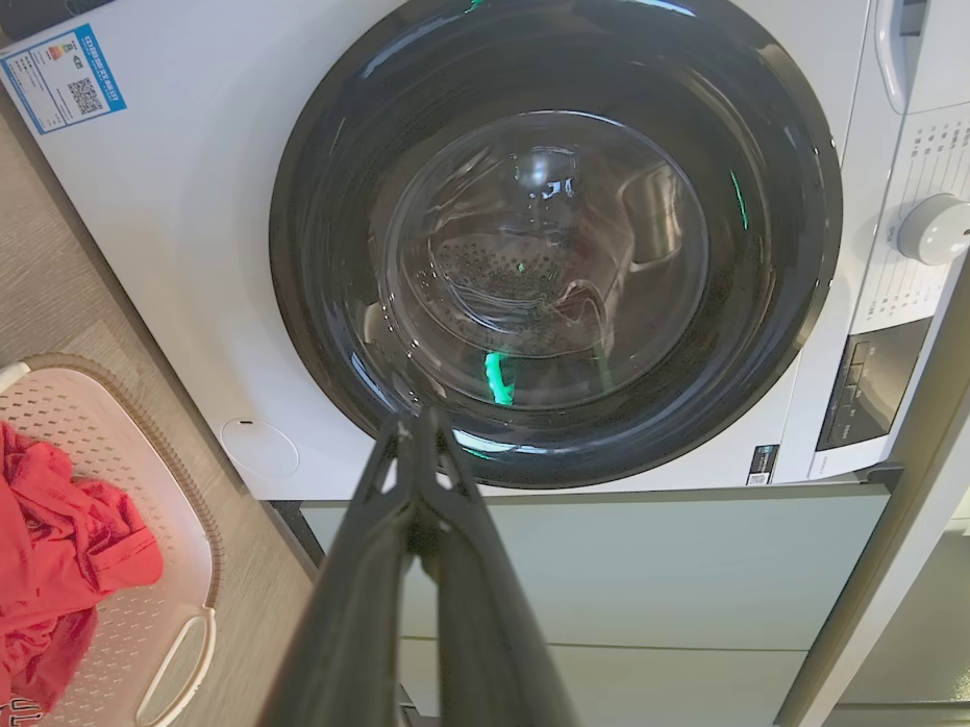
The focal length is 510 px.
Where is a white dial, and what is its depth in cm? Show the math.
Pixel: (937, 227)
Edge pixels: (923, 263), (953, 195)
Span in the image = sqrt((953 - 923)**2 + (263 - 195)**2) = 74 px
Physical span ~ 5.8 cm
Distance from the camera = focal length * physical span / span in the image = 510 * 5.8 / 74 = 40.0 cm
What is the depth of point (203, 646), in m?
0.45
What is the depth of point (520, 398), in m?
0.56
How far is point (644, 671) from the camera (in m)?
0.95
